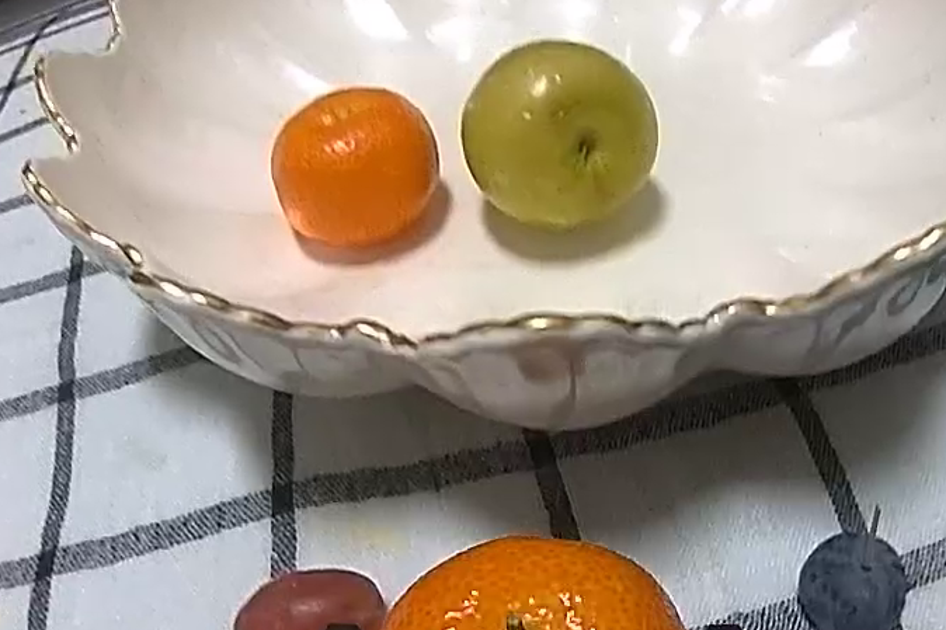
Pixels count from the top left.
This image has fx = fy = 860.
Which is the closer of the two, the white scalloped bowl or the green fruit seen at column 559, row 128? The green fruit
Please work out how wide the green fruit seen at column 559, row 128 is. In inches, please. 1.9 inches
